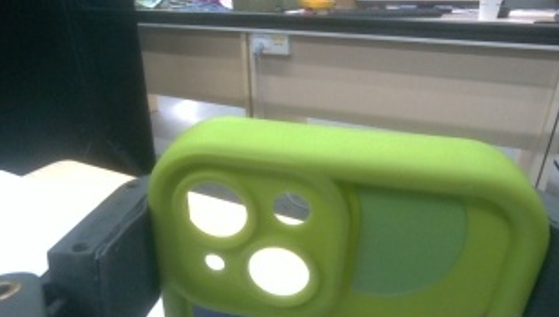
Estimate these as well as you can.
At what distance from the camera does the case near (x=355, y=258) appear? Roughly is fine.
around 8 cm
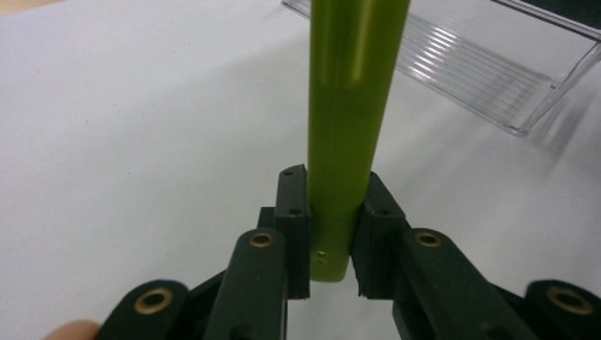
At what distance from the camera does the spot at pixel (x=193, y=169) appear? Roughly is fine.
around 18 cm
